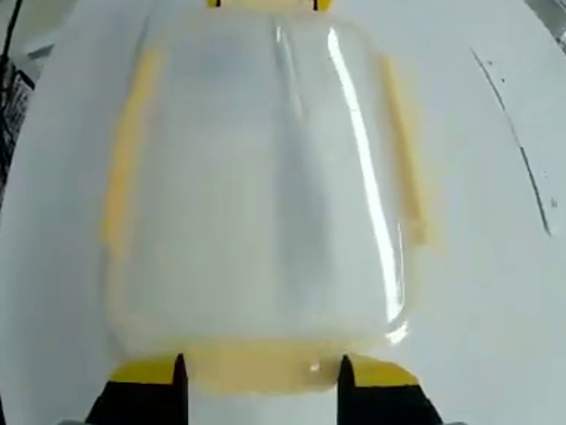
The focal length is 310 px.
Measured from the camera, pixel (118, 34) is 26.5 cm away.
The z-distance from the camera to pixel (466, 203) is 26.5 cm.
A string stretched from pixel (21, 152) to pixel (196, 211) would measure 18.9 cm.
Pixel (33, 405) appears at a camera distance of 14.2 cm.
The camera sees pixel (21, 152) at a depth of 20.5 cm.
The range from the camera to pixel (36, 281) is 17.5 cm.
